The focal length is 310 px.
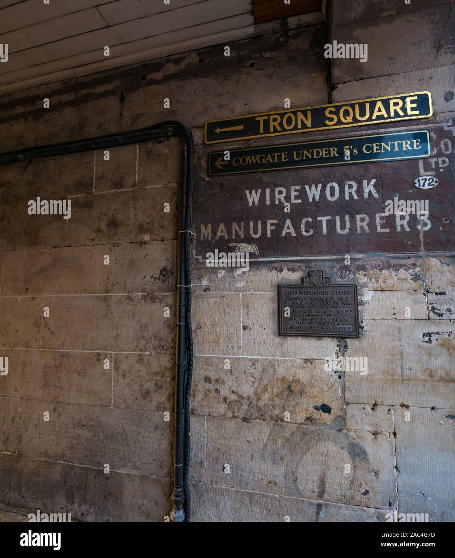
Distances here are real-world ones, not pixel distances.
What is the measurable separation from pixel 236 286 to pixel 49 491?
209cm

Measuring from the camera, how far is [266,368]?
204 centimetres

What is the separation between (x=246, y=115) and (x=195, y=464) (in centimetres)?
245

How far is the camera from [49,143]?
8.98 ft

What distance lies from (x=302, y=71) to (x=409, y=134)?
861 millimetres

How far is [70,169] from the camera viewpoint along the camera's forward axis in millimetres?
2643

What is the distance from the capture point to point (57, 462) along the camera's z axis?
2350 mm

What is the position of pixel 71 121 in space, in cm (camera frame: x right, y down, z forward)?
(-135, -136, 269)

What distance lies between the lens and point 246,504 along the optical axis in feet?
6.48

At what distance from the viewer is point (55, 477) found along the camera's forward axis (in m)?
2.34

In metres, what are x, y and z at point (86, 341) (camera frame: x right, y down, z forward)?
(-1.09, 0.49, 2.41)

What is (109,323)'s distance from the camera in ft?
7.78

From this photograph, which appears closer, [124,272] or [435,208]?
[435,208]

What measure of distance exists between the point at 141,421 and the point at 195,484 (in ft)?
1.81

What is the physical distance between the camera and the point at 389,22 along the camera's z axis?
2.00m

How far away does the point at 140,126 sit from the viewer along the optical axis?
2498mm

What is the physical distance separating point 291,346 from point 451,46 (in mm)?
2127

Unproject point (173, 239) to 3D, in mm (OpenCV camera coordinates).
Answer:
(-397, -290, 2305)

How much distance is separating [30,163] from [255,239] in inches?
85.9

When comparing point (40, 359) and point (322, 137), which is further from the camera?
point (40, 359)

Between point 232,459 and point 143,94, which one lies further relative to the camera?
point 143,94
